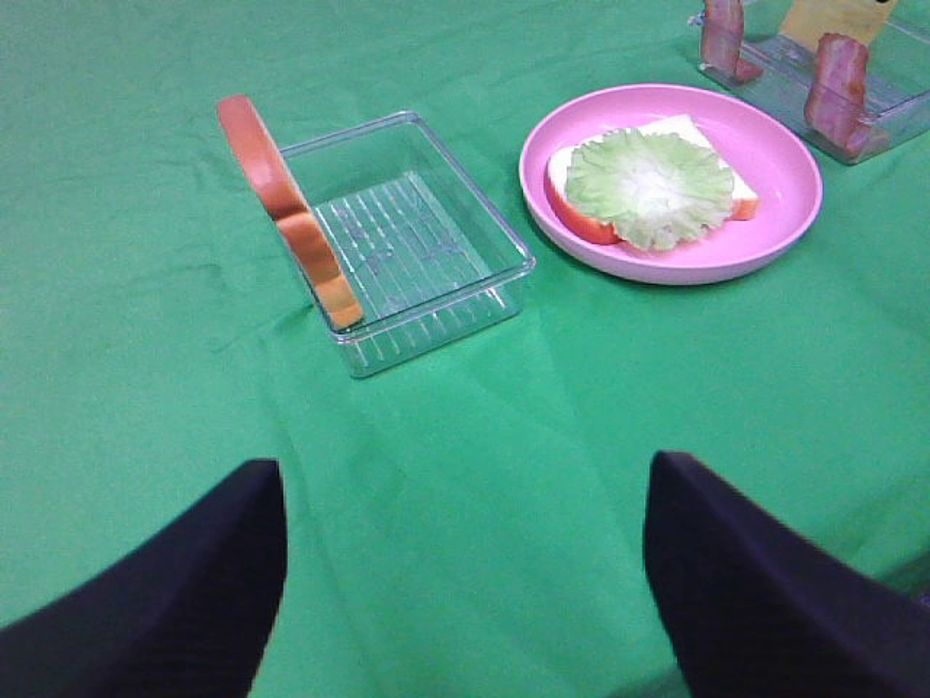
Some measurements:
How far forward along the gripper's pointing direction does the lettuce at column 663, row 188 sit relative to the gripper's fingertips?
403 millimetres
In order to align with the lettuce at column 663, row 188, should the arm translate left or right?
right
